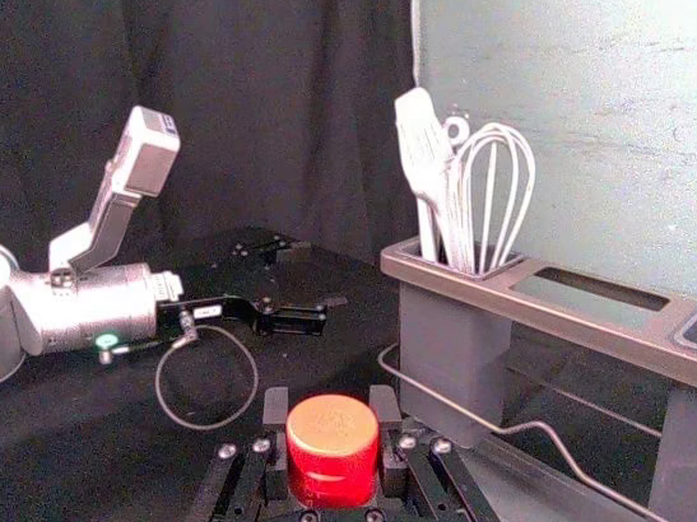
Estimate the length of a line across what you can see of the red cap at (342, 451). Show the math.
True size ≈ 2.5 cm
Edge pixels: (287, 451), (379, 451)
Size in the image = 379 - 287 = 92 px
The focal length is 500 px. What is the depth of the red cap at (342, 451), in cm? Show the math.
Distance from the camera = focal length · true size / size in the image = 500 · 2.5 / 92 = 13.6 cm
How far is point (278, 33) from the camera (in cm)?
83.1
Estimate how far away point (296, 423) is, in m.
0.140
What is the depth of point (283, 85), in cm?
86.1
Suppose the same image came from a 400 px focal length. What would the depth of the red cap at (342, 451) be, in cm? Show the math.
Distance from the camera = focal length · true size / size in the image = 400 · 2.5 / 92 = 10.9 cm
